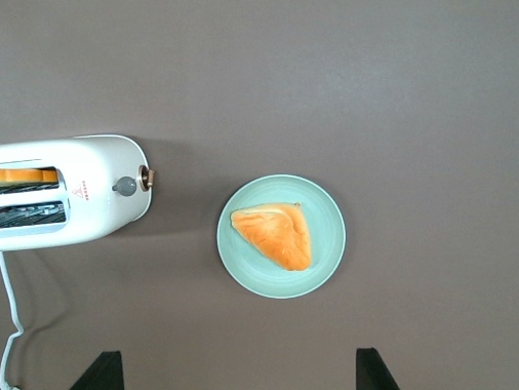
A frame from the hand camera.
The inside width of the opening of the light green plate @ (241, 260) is 7.4 in.
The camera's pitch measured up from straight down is 9°.
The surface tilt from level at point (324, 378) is 0°.
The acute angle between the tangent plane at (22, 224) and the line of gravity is 58°.
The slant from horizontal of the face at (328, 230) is 10°.
